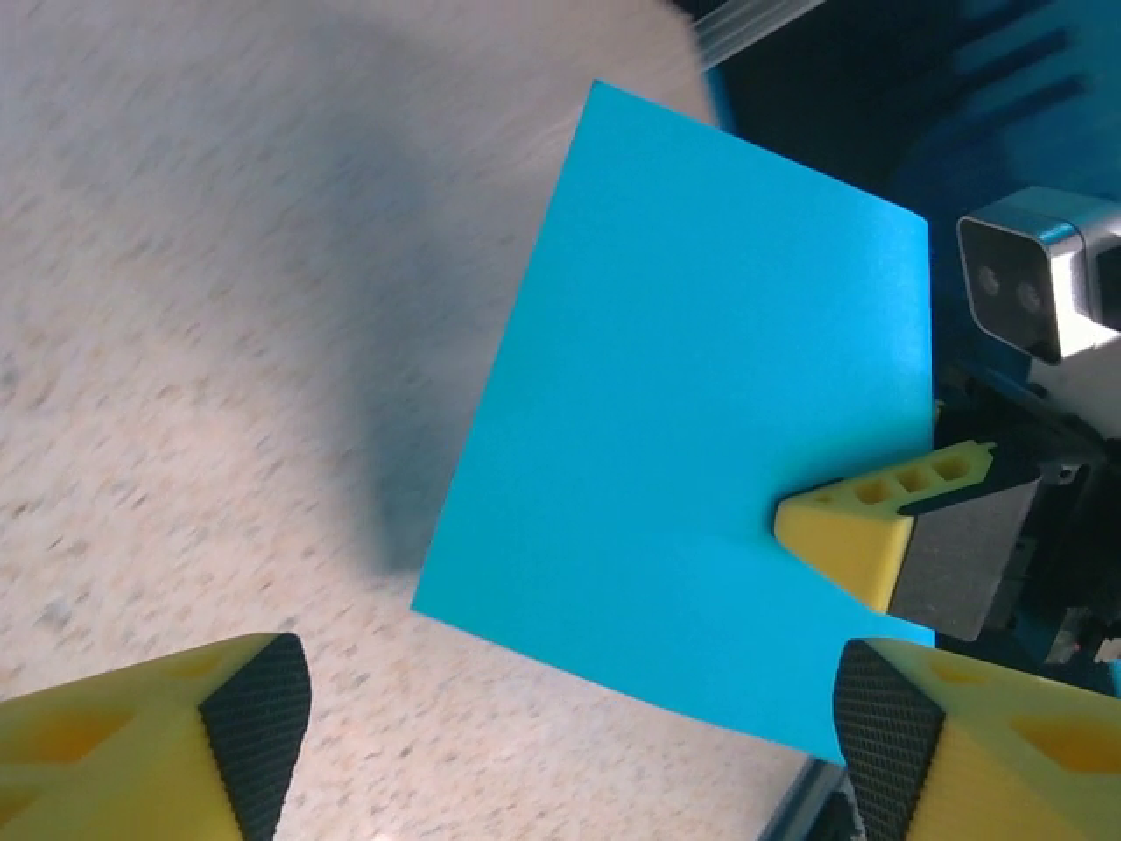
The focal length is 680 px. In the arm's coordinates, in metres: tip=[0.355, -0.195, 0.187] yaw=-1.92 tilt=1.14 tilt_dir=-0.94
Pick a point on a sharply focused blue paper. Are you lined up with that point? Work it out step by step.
Sharply focused blue paper: pixel (713, 351)
Where the gripper would land if lowered straight down: (103, 676)
Offset right in the picture ≈ 0.090 m
Offset up in the picture ≈ 0.092 m
Picture right, in the arm's axes = (cos(yaw), sin(yaw)) = (cos(-1.92), sin(-1.92)) = (-0.342, -0.940)
Picture up, in the arm's axes = (-sin(yaw), cos(yaw)) = (0.940, -0.342)
Move = offset right × picture right + offset up × picture up = 0.090 × (-0.342, -0.940) + 0.092 × (0.940, -0.342) = (0.056, -0.116) m
Target = tip + move = (0.355, -0.195) + (0.056, -0.116) = (0.411, -0.311) m
Length of the move = √(0.056² + (-0.116)²) = 0.129 m
Lined up (within 0.02 m)? 0.129 ≥ 0.02, so no
